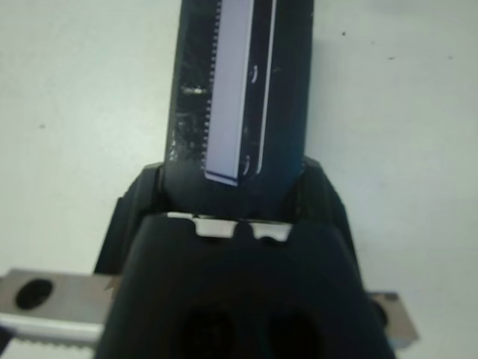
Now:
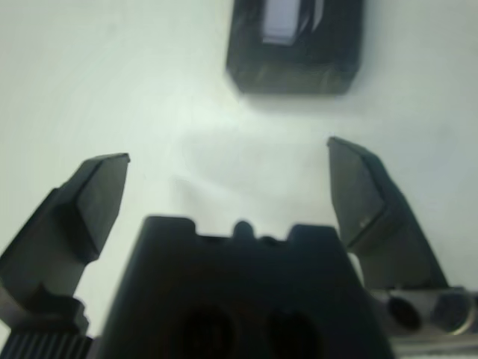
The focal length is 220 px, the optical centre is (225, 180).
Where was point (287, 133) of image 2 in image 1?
hidden
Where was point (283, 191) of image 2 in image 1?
hidden
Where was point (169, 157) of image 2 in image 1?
hidden
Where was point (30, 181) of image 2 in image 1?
out of view
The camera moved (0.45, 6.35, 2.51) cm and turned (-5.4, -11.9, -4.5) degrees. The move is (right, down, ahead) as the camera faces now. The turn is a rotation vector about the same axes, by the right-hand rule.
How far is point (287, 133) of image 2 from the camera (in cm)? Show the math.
In image 1: hidden, so can't triangulate
Estimated depth ≈ 11.2 cm
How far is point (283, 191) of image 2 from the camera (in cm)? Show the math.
In image 1: hidden, so can't triangulate
Estimated depth ≈ 11.4 cm
